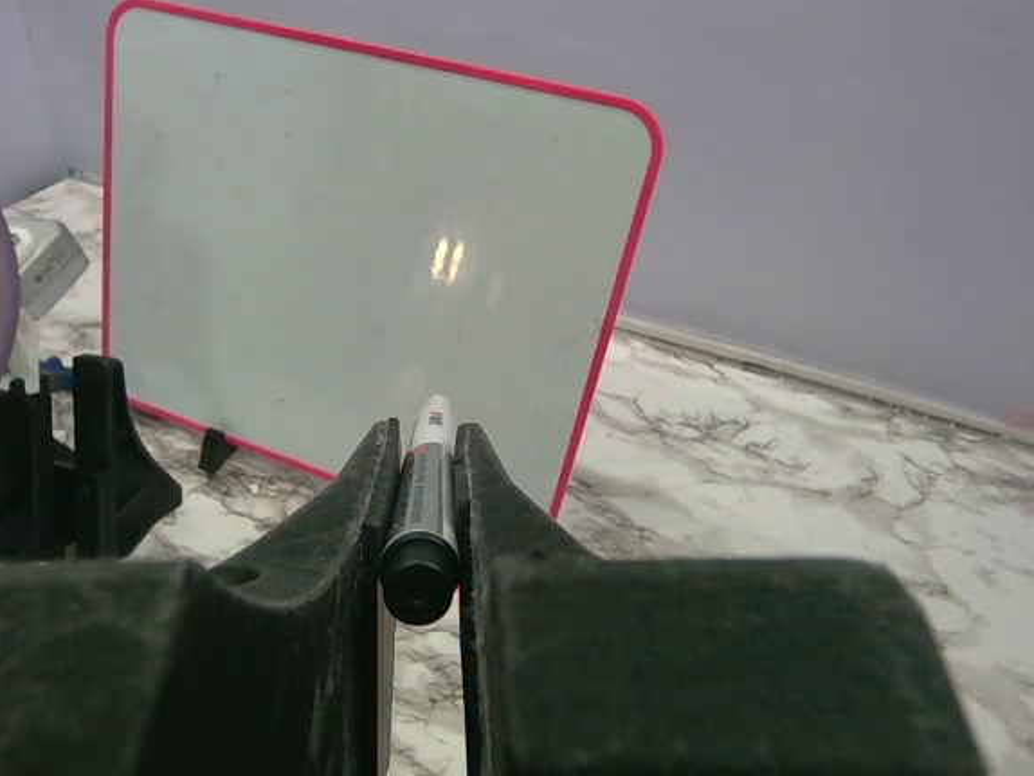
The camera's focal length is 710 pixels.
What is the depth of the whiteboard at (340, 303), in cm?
45.9
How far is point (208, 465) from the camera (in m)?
0.495
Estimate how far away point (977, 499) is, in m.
0.550
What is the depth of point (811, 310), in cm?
64.5
